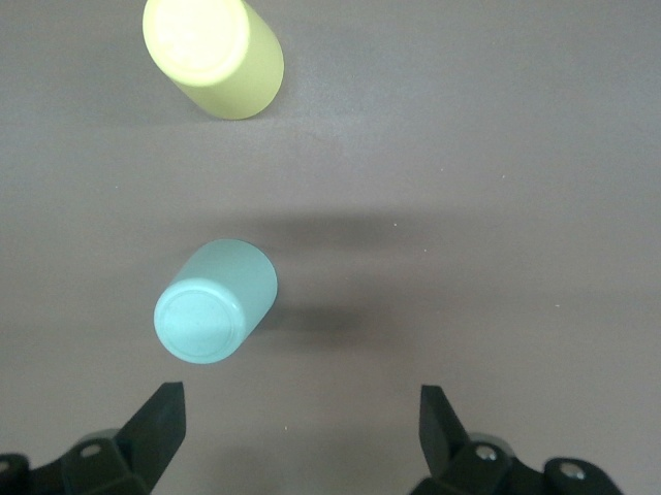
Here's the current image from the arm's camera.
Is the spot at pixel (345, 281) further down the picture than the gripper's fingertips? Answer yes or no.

No.

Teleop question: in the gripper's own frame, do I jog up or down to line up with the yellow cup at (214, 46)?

Go up.

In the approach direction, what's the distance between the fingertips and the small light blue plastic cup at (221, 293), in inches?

Still 3.1 in.

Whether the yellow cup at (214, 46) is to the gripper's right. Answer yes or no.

no

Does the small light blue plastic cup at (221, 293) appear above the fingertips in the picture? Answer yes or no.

Yes.

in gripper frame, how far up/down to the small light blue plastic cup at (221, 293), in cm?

Shift 2.5 cm up.

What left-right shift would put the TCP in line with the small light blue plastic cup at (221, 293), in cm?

That's 5.5 cm to the left.

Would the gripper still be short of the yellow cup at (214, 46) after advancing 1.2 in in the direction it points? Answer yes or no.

yes

